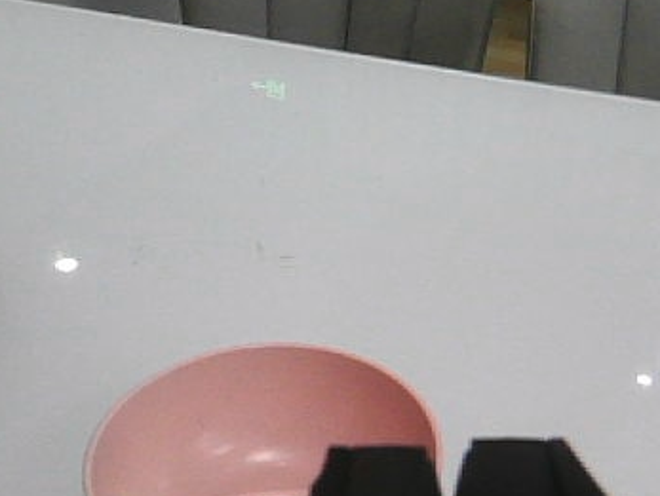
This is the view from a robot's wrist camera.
Q: Estimate, in the real 3D scene, the distance from the surface at (465,268) to the surface at (567,265). Give it in cm. No need to be exact.
A: 7
Q: From where this photo was taken, how far away is the surface at (567,265) (cm)? No need to be exact.
A: 61
Q: Work out how far the surface at (407,308) is from the camera's viewpoint. Give it in cm. No need to be exact.
A: 56
Q: Determine the distance from the surface at (134,263) to the surface at (263,227). Give it in cm. No need to be exact.
A: 9
Q: which one closer to camera, the surface at (535,8) or the surface at (80,114)?
A: surface at (80,114)
Q: Tell me if the surface at (263,227) is beyond 100cm from the camera.
A: Nope.
Q: Distance of the surface at (134,263) from the lens (cm)? No need to be exact.
A: 60
Q: Need depth of the surface at (465,268) from the camera. Give it in cm. No need to be exact.
A: 60
